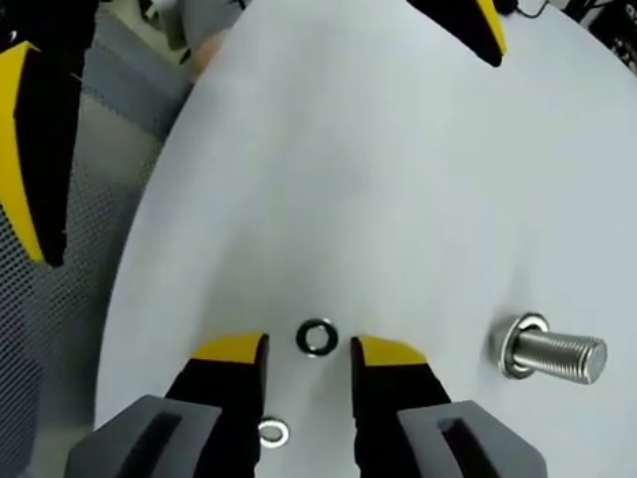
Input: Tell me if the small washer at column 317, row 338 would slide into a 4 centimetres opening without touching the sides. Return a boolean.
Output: True
